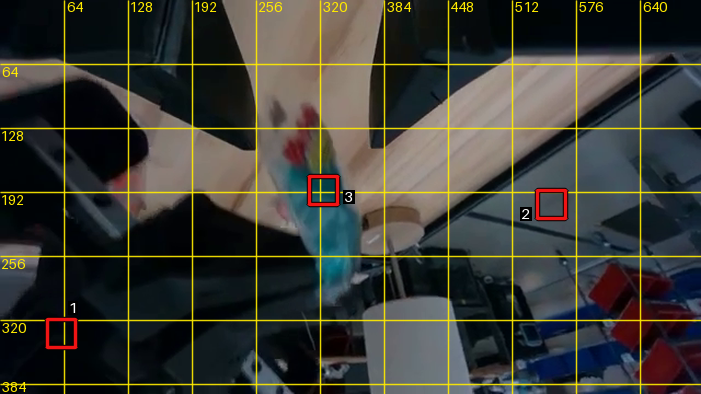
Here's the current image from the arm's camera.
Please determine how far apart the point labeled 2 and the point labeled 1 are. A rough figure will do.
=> 3.07 m
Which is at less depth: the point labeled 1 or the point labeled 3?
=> The point labeled 3
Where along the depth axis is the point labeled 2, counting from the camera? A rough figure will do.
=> 2.71 m
